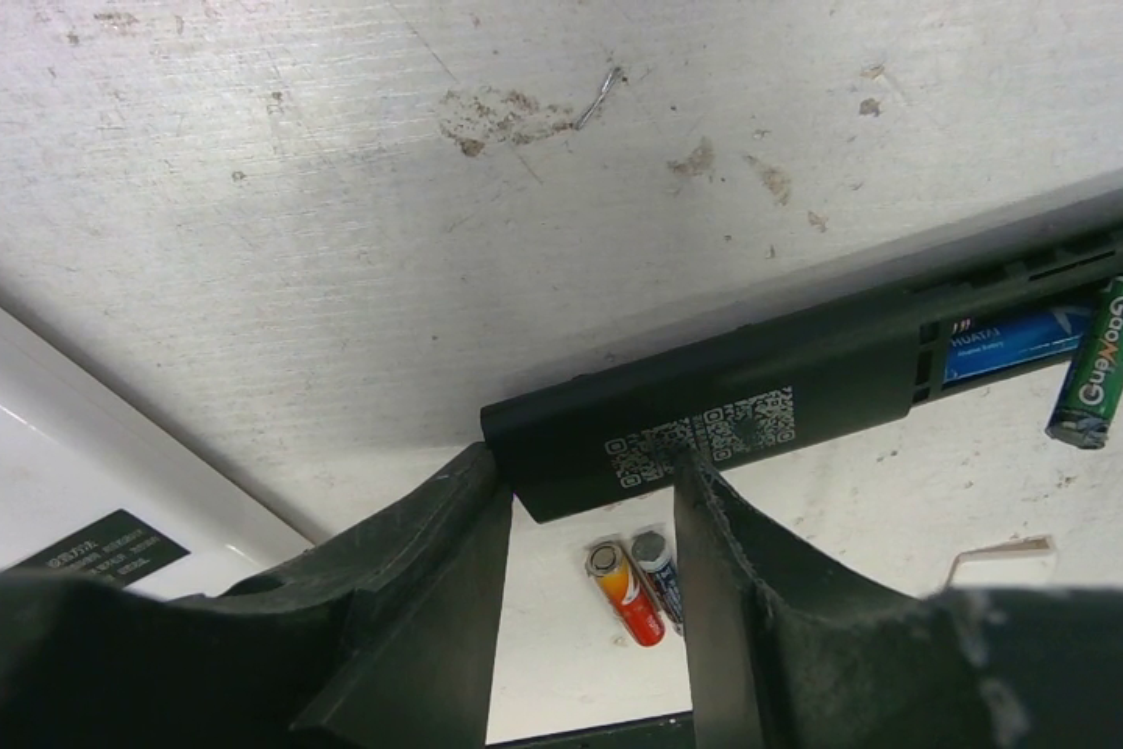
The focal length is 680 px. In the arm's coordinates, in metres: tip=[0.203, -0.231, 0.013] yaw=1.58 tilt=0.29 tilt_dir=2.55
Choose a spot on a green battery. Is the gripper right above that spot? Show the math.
Green battery: at (1109, 347)
Going straight down, the gripper lands at: (589, 459)
Gap right in the image ≈ 0.100 m
Gap up in the image ≈ 0.030 m
Image right, in the arm's axes = (cos(yaw), sin(yaw)) = (cos(1.58), sin(1.58)) = (-0.009, 1.000)
Image up, in the arm's axes = (-sin(yaw), cos(yaw)) = (-1.000, -0.009)
Move = gap right × image right + gap up × image up = 0.100 × (-0.009, 1.000) + 0.030 × (-1.000, -0.009) = (-0.031, 0.100) m
New position = tip + move = (0.203, -0.231) + (-0.031, 0.100) = (0.172, -0.131) m
Length of the move = √((-0.031)² + 0.100²) = 0.105 m
Lined up (within 0.02 m)? 0.105 ≥ 0.02, so no
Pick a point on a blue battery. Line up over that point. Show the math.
Blue battery: at (1008, 342)
Going straight down, the gripper lands at: (589, 459)
Gap right in the image ≈ 0.089 m
Gap up in the image ≈ 0.025 m
Image right, in the arm's axes = (cos(yaw), sin(yaw)) = (cos(1.58), sin(1.58)) = (-0.009, 1.000)
Image up, in the arm's axes = (-sin(yaw), cos(yaw)) = (-1.000, -0.009)
Move = gap right × image right + gap up × image up = 0.089 × (-0.009, 1.000) + 0.025 × (-1.000, -0.009) = (-0.026, 0.089) m
New position = tip + move = (0.203, -0.231) + (-0.026, 0.089) = (0.177, -0.142) m
Length of the move = √((-0.026)² + 0.089²) = 0.093 m
Lined up to begin with (within 0.02 m)? 0.093 ≥ 0.02, so no
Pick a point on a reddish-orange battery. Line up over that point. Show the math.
Reddish-orange battery: at (609, 568)
Going straight down, the gripper lands at: (589, 459)
Gap right in the image ≈ 0.005 m
Gap up in the image ≈ -0.046 m
Image right, in the arm's axes = (cos(yaw), sin(yaw)) = (cos(1.58), sin(1.58)) = (-0.009, 1.000)
Image up, in the arm's axes = (-sin(yaw), cos(yaw)) = (-1.000, -0.009)
Move = gap right × image right + gap up × image up = 0.005 × (-0.009, 1.000) + (-0.046) × (-1.000, -0.009) = (0.046, 0.005) m
New position = tip + move = (0.203, -0.231) + (0.046, 0.005) = (0.249, -0.226) m
Length of the move = √(0.046² + 0.005²) = 0.046 m
Lined up to begin with (within 0.02 m)? 0.046 ≥ 0.02, so no
